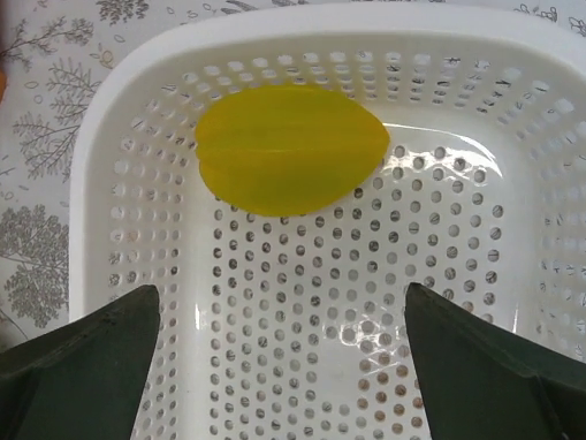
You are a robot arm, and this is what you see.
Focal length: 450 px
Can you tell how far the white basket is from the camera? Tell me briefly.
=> 9.4 inches, roughly.
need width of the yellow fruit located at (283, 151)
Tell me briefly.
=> The yellow fruit located at (283, 151): about 2.5 inches.
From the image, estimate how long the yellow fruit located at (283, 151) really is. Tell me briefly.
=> I'd guess 3.6 inches.
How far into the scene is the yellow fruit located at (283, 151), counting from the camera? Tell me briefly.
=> The depth is 8.3 inches.
